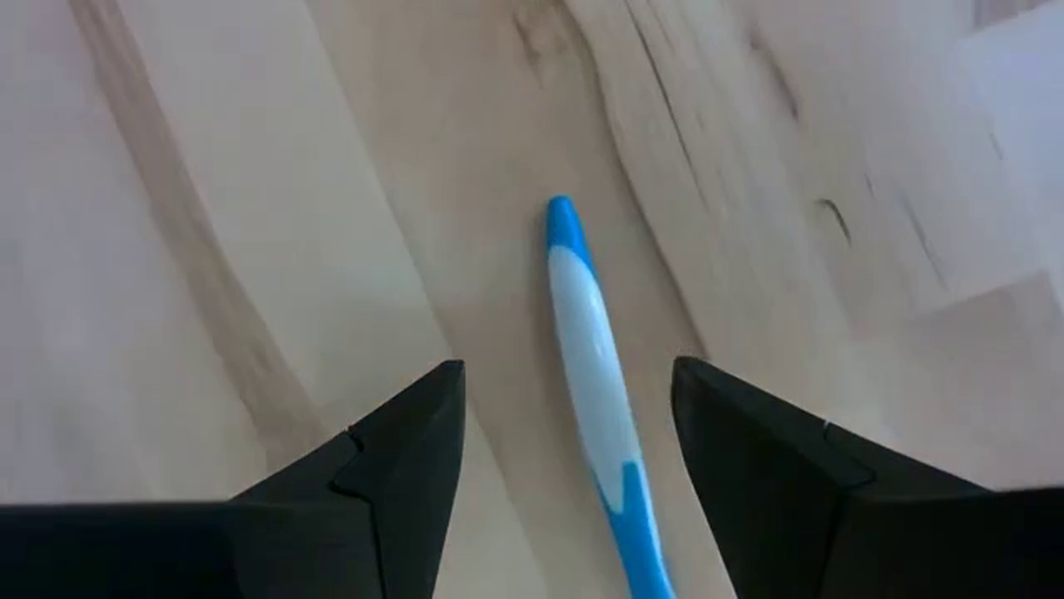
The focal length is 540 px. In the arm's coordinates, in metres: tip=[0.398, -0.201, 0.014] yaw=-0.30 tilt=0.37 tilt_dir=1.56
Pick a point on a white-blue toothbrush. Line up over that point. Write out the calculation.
White-blue toothbrush: at (596, 390)
Going straight down, the gripper lands at: (581, 378)
Gap right in the image ≈ 0.004 m
Gap up in the image ≈ -0.003 m
Image right, in the arm's axes = (cos(yaw), sin(yaw)) = (cos(-0.30), sin(-0.30)) = (0.955, -0.296)
Image up, in the arm's axes = (-sin(yaw), cos(yaw)) = (0.296, 0.955)
Move = gap right * image right + gap up * image up = 0.004 * (0.955, -0.296) + (-0.003) * (0.296, 0.955) = (0.003, -0.004) m
New position = tip + move = (0.398, -0.201) + (0.003, -0.004) = (0.401, -0.205) m
Distance to move = sqrt(0.003^2 + (-0.004)^2) = 0.005 m
Lined up to begin with (within 0.02 m)? 0.005 < 0.02, so yes
